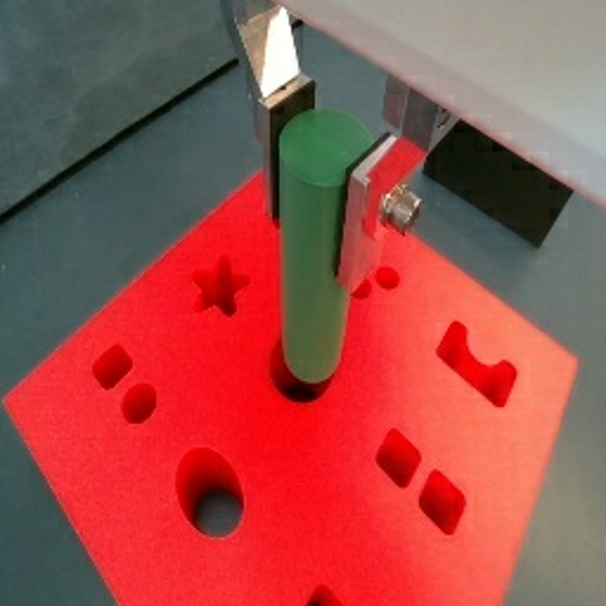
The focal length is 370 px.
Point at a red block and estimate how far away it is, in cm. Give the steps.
Position in the image: (417, 472)
Edges: (62, 348), (531, 504)
Size in pixels = sqrt((531 - 62)^2 + (504 - 348)^2) = 494 px
Physical size: about 25.1 cm
Distance = focal length * physical size / size in pixels = 370 * 25.1 / 494 = 18.8 cm
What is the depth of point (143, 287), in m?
0.227
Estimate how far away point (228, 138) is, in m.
0.379
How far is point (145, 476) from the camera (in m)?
0.175
